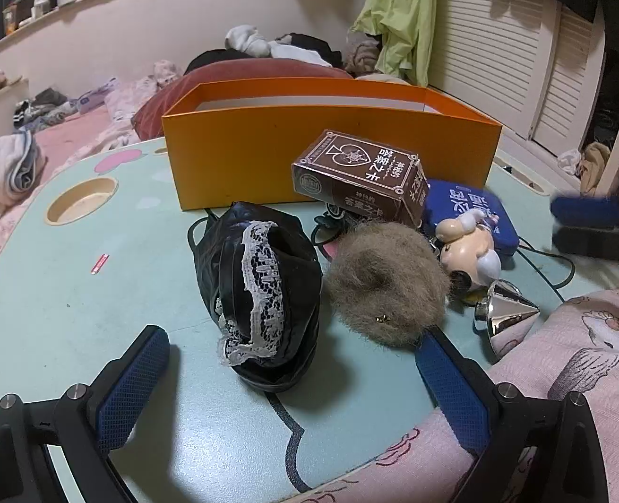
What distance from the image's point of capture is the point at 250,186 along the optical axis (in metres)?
0.17

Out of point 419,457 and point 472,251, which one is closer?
point 419,457

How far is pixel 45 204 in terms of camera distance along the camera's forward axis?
0.629ft

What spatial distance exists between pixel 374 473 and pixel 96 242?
0.20m

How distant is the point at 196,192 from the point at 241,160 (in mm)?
38

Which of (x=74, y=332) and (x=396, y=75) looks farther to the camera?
(x=396, y=75)

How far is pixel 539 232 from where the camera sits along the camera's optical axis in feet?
0.62

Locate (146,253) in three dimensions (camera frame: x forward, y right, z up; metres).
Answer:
(0.152, -0.095, -0.002)

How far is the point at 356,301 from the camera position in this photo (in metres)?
0.11

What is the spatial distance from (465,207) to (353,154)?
0.08 meters

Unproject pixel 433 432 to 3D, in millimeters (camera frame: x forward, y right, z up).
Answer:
(81, 44, -64)

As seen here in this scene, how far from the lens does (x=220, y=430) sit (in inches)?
3.42

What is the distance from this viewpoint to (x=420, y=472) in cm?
6.8

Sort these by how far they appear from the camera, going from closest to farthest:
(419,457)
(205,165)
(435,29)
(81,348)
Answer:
(419,457)
(81,348)
(205,165)
(435,29)

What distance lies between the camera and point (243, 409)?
0.09 meters

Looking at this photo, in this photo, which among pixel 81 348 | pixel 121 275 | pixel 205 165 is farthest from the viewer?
pixel 205 165

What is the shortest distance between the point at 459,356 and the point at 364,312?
4.2 centimetres

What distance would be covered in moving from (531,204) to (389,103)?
0.18 meters

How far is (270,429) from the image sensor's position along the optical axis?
0.293 feet

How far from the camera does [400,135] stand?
165 mm

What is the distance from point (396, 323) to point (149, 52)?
1.48 meters

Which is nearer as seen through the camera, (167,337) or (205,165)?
(167,337)

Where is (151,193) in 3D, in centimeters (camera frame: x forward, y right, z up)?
(20.2, -12.4, 4.6)
